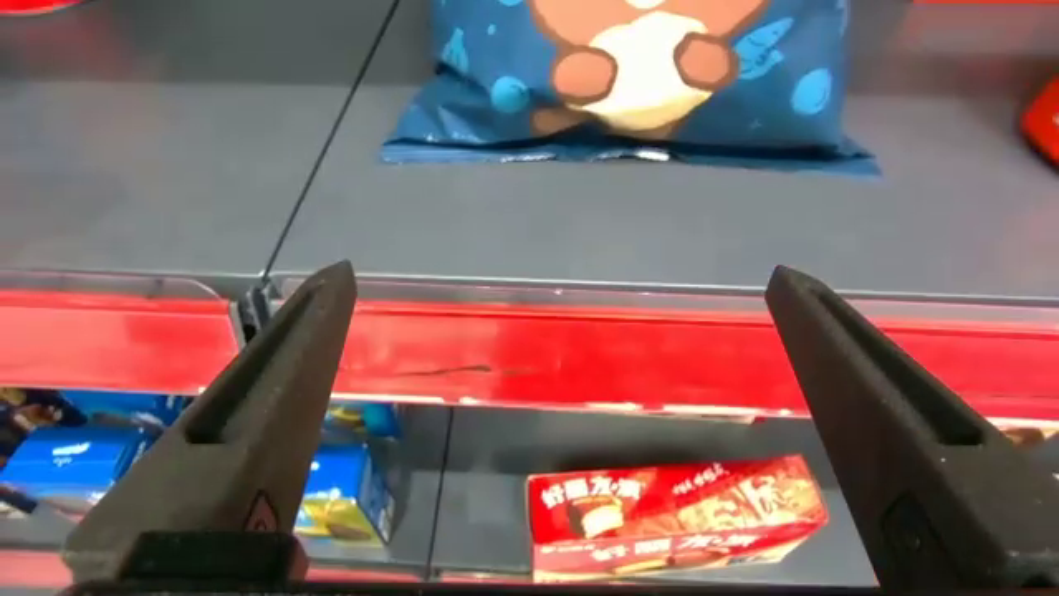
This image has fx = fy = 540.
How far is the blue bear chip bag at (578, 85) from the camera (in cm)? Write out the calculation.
True span ≈ 17.1 cm
Edges: (427, 85), (843, 85)
Span in the image = 843 − 427 = 416 px
Depth = focal length × true span / span in the image = 540 × 17.1 / 416 = 22.2 cm
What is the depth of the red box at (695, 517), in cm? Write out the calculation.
True span ≈ 24.8 cm
Edges: (531, 530), (825, 508)
Span in the image = √((825 − 531)² + (530 − 508)²) = 295 px
Depth = focal length × true span / span in the image = 540 × 24.8 / 295 = 45.4 cm
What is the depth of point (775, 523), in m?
0.444
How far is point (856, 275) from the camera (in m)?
0.198
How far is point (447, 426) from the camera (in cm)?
59.9
